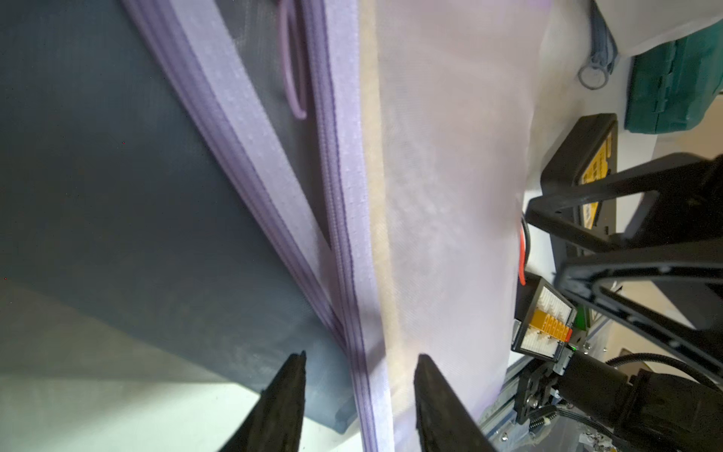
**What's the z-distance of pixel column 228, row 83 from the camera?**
6.3 cm

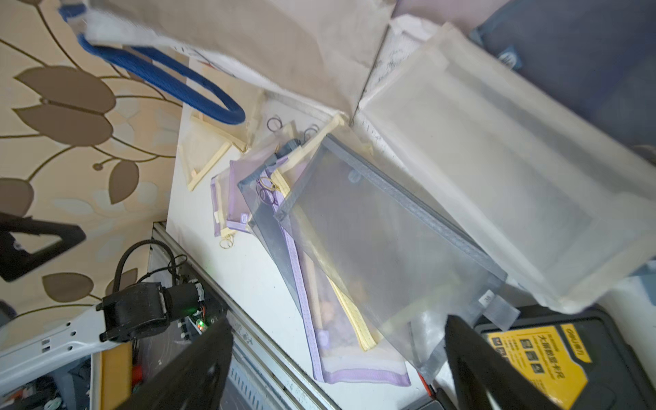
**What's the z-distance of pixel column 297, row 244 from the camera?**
32.1 cm

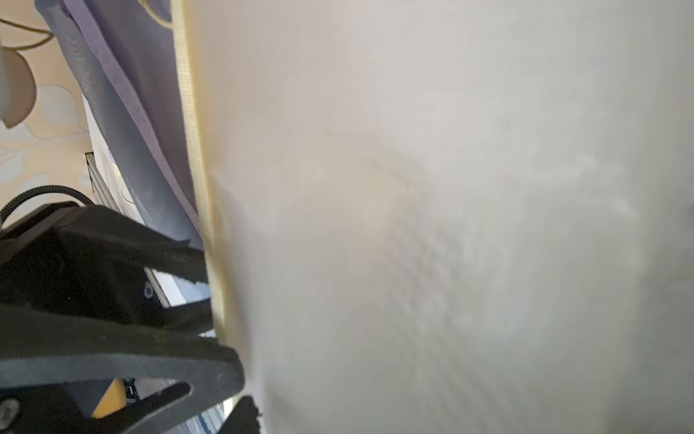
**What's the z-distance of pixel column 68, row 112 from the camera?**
58.8 cm

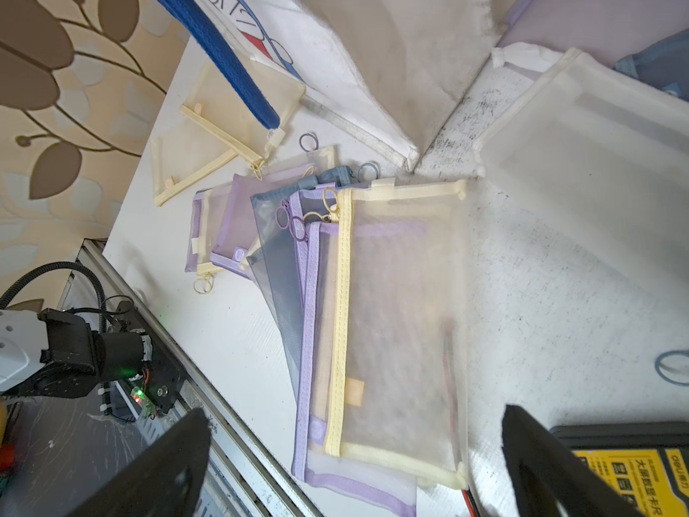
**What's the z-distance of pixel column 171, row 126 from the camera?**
55.6 cm

